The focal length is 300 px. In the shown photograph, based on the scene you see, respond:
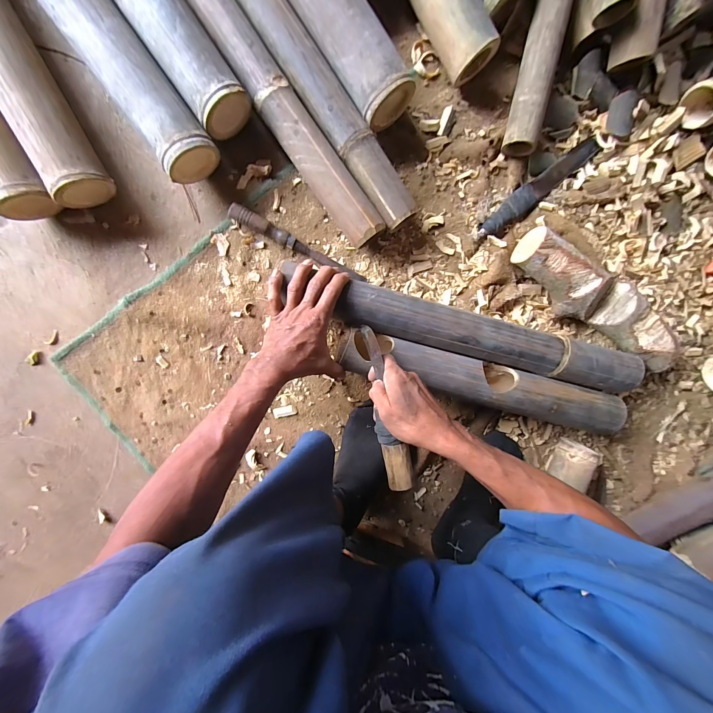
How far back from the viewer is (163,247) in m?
0.49

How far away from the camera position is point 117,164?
0.47 meters

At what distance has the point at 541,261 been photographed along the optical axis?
18.55 inches

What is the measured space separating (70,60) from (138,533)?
0.66 meters

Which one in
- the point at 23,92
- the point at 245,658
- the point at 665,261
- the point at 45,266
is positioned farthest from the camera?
the point at 665,261

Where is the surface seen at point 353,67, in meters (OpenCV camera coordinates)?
(-0.004, -0.397, 0.415)

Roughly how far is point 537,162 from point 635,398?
18.48 inches

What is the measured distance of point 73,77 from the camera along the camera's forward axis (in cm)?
44.8

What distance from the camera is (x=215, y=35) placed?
16.44 inches

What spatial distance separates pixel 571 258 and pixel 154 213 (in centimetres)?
66.6

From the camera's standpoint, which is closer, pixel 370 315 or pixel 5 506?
pixel 370 315

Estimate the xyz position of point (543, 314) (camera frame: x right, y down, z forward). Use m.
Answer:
(0.337, -0.075, 0.544)

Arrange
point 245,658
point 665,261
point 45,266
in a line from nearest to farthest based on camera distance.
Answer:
point 245,658 → point 45,266 → point 665,261

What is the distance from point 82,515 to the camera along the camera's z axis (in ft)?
1.79

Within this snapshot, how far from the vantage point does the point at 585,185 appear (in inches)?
20.18

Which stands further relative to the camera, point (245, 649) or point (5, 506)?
point (5, 506)

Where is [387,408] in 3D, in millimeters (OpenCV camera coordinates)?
(39, 66, 382)

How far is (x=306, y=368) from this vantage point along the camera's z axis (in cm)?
42.1

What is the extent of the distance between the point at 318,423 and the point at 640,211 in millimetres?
665

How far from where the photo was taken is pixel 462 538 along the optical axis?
1.517 ft

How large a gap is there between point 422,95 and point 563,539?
646 millimetres

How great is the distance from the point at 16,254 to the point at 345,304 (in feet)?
1.73

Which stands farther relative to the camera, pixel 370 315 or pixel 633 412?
pixel 633 412
